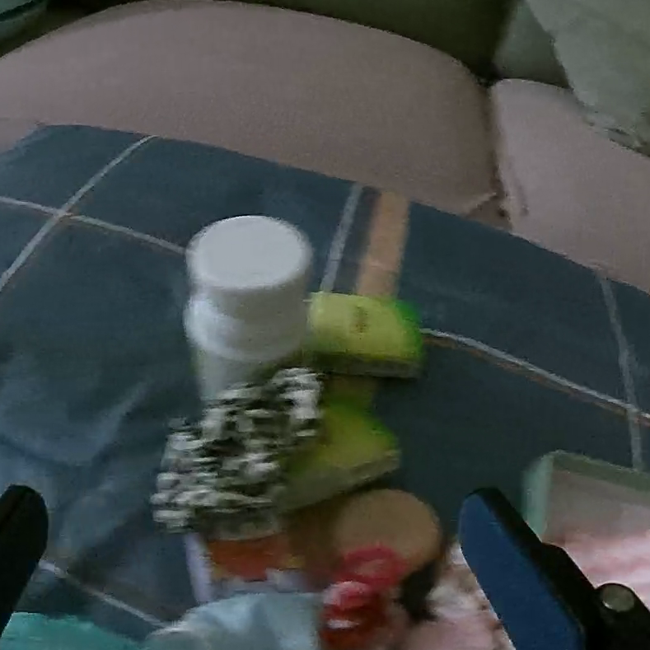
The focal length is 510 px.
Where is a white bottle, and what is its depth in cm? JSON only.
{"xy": [245, 320], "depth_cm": 21.3}
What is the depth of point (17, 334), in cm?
28.2
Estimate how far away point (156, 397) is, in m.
0.27
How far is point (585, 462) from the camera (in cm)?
22.3
